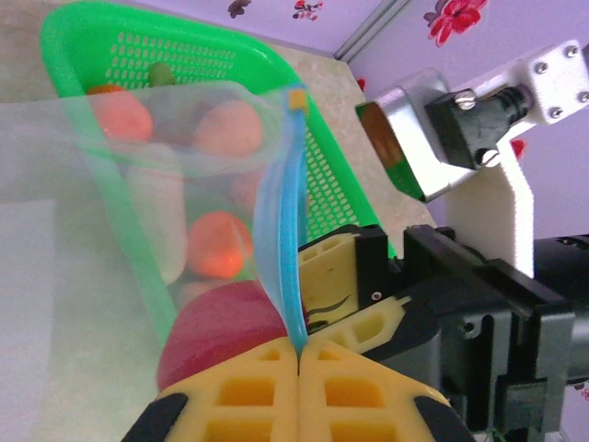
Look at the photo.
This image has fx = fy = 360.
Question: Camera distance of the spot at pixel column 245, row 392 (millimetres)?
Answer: 73 mm

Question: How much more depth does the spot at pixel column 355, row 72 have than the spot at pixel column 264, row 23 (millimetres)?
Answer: 196 mm

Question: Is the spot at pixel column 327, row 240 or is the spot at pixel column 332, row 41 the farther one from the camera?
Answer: The spot at pixel column 332, row 41

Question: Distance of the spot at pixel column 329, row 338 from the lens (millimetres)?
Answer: 111 mm

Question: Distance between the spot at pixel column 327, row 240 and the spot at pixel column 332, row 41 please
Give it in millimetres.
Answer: 697 mm

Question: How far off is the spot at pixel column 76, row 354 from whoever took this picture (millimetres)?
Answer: 259 mm

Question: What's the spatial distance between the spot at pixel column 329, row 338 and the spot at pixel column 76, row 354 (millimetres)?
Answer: 232 mm

